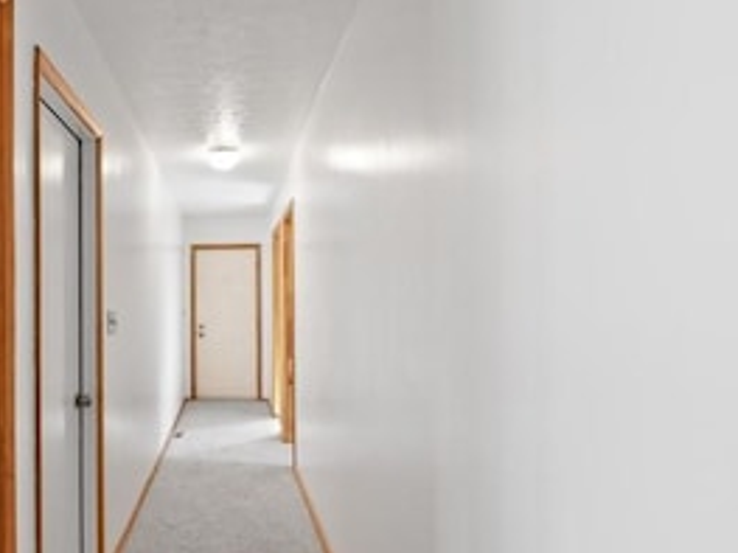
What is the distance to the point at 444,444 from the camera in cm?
184

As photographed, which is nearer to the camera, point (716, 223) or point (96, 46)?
point (716, 223)

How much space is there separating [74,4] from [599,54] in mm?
2215

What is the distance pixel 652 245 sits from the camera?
3.42 feet

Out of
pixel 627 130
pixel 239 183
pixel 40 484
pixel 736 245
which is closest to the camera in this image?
pixel 736 245

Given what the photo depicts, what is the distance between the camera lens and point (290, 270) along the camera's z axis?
6.41m

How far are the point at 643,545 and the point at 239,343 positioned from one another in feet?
27.4

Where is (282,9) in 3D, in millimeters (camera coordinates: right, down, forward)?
(-372, -1059, 3000)

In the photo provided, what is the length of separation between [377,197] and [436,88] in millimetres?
781

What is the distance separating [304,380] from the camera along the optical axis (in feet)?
16.4

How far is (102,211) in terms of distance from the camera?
3.18 m

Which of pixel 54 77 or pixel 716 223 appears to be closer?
pixel 716 223

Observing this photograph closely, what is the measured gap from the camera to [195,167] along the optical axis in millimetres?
5902

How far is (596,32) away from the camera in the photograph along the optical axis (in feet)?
3.84

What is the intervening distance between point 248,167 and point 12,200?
171 inches

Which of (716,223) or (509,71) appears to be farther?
(509,71)

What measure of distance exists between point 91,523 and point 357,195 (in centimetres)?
180

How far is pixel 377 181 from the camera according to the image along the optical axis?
105 inches

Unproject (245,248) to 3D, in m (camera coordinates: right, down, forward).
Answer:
(-1.58, -0.34, 9.12)

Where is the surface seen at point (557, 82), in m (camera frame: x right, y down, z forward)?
(0.27, -0.30, 1.28)

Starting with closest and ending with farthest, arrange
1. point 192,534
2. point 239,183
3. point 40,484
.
point 40,484
point 192,534
point 239,183

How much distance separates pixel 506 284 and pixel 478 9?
22.8 inches

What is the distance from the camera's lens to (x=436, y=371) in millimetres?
1906
